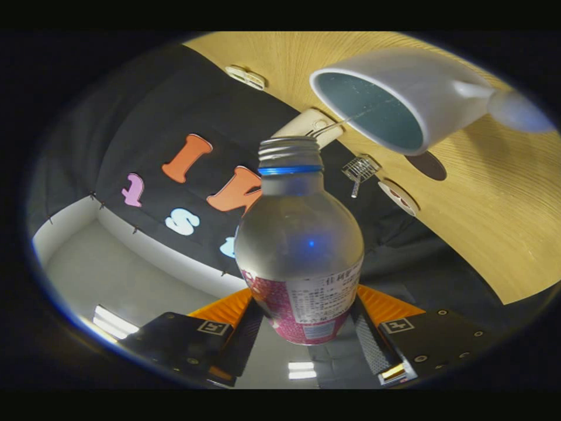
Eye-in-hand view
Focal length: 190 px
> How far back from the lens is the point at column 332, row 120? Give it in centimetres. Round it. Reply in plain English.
Roughly 42 centimeters.
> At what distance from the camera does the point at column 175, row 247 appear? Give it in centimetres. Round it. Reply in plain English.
I'd estimate 101 centimeters.
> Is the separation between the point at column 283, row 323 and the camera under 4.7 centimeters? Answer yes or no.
no
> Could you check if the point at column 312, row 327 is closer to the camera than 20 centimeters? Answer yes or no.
yes
